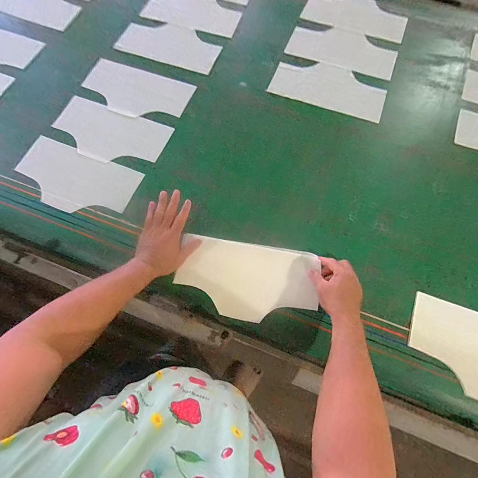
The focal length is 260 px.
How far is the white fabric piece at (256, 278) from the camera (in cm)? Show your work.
Opposite edges: (174, 276), (318, 299)
Actual span ~ 32.8 cm
Span in pixels = sqrt((318 - 174)**2 + (299 - 276)**2) = 146 px
Depth = focal length * actual span / span in pixels = 260 * 32.8 / 146 = 58.4 cm
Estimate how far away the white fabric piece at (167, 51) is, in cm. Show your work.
Opposite edges: (124, 31), (217, 58)
Actual span ~ 30.6 cm
Span in pixels = sqrt((217 - 124)**2 + (58 - 31)**2) = 97 px
Depth = focal length * actual span / span in pixels = 260 * 30.6 / 97 = 82.0 cm
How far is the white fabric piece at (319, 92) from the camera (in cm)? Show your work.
Opposite edges: (275, 71), (383, 103)
Actual span ~ 33.6 cm
Span in pixels = sqrt((383 - 275)**2 + (103 - 71)**2) = 113 px
Depth = focal length * actual span / span in pixels = 260 * 33.6 / 113 = 77.3 cm
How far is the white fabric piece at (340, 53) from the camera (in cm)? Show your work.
Opposite edges: (291, 36), (395, 63)
Actual span ~ 34.1 cm
Span in pixels = sqrt((395 - 291)**2 + (63 - 36)**2) = 107 px
Depth = focal length * actual span / span in pixels = 260 * 34.1 / 107 = 82.9 cm
